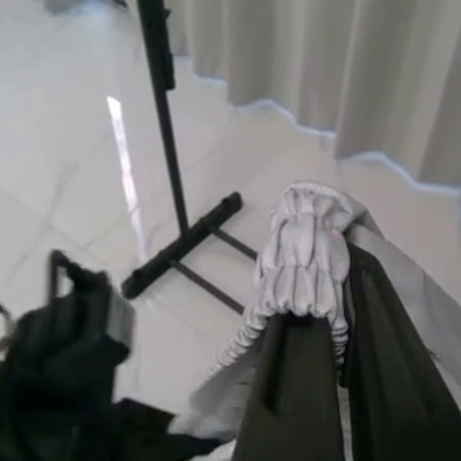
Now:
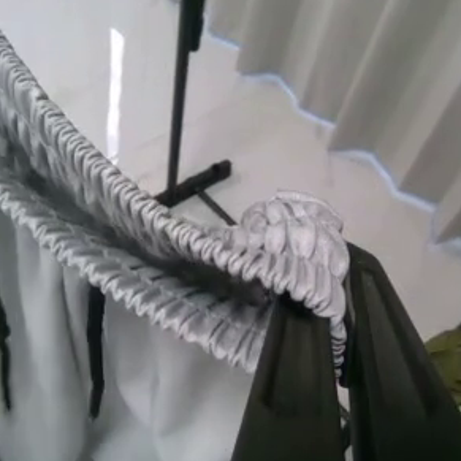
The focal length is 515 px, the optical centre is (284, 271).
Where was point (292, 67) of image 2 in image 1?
[281, 87]
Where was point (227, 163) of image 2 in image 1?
[236, 195]
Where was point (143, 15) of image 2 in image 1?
[129, 75]
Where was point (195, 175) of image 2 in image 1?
[206, 214]
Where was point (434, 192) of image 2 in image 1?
[455, 174]
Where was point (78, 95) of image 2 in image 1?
[81, 165]
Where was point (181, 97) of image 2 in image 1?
[171, 138]
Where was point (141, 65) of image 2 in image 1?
[136, 123]
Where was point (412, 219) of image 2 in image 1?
[438, 207]
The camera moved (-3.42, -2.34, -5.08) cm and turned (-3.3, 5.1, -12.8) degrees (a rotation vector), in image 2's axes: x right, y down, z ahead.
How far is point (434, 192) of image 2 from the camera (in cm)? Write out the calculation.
Same point in image 1: (455, 174)
Lens distortion: small
Without the rotation = (455, 174) rotated by (3.3, -5.1, 12.8) degrees = (427, 181)
Parallax in y = 181 - 192 = -11 px
Pixels from centre = 181 - 271 = -90 px
Depth = (focal length · move down - pixels from centre · move ahead) / parallax = (515 · (-2.34) - (-90) · (-5.08)) / (-11) = (-1205.1 - 457.2) / (-11) = -1662.3 / (-11) = 151.1 cm
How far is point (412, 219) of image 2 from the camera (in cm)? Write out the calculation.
Same point in image 1: (438, 207)
Lens distortion: small
Without the rotation = (438, 207) rotated by (3.3, -5.1, 12.8) degrees = (404, 209)
Parallax in y = 209 - 219 = -10 px
Pixels from centre = 209 - 271 = -62 px
Depth = (focal length · move down - pixels from centre · move ahead) / parallax = (515 · (-2.34) - (-62) · (-5.08)) / (-10) = (-1205.1 - 314.96) / (-10) = -1520.06 / (-10) = 152.0 cm
